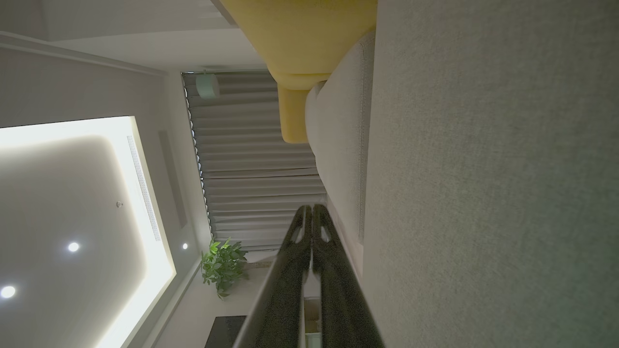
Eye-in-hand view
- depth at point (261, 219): 420.2 cm
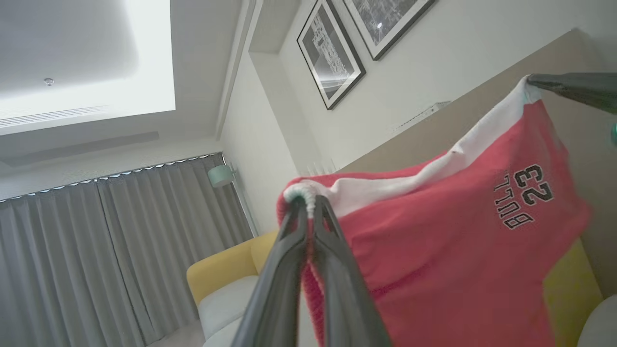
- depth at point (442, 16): 98.2 cm
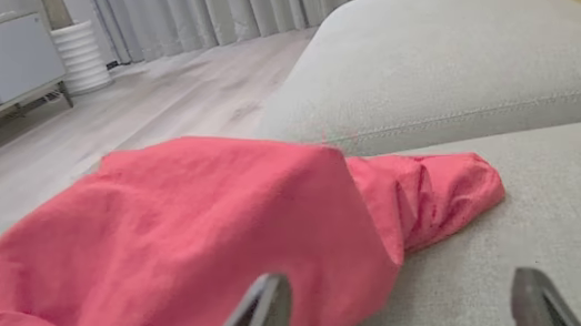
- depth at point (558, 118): 59.3 cm
